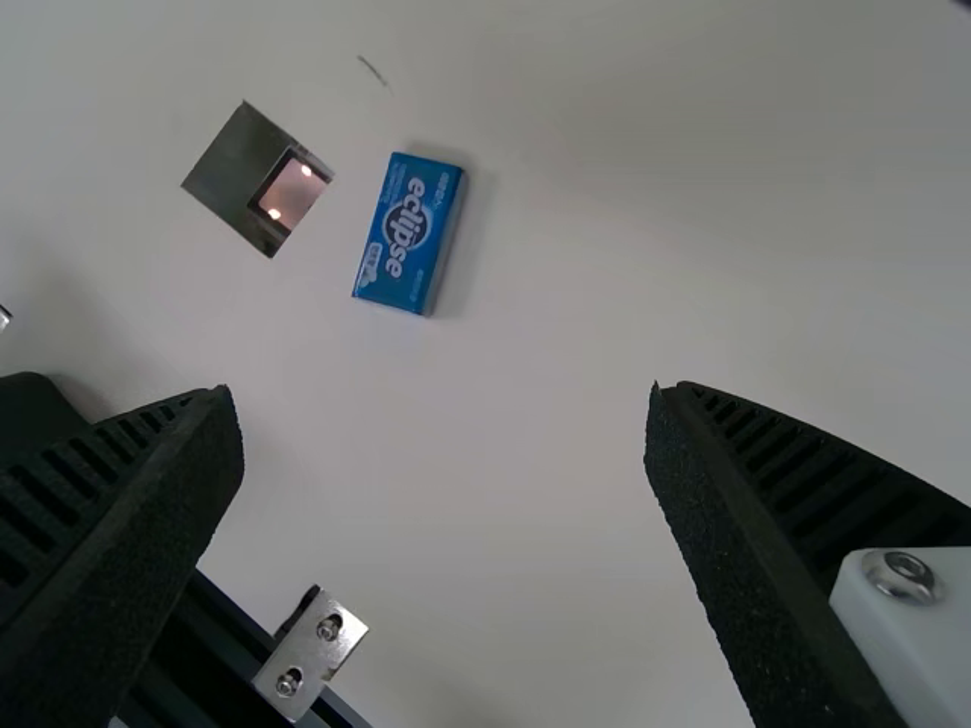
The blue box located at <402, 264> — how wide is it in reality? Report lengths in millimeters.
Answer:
The real-world width of the blue box located at <402, 264> is close to 39 mm.
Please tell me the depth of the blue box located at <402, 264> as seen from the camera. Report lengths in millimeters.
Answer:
Looking through the camera, the blue box located at <402, 264> is about 290 mm away.
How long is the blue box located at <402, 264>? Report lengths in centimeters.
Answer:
The estimate for the length of the blue box located at <402, 264> is 7.3 cm.
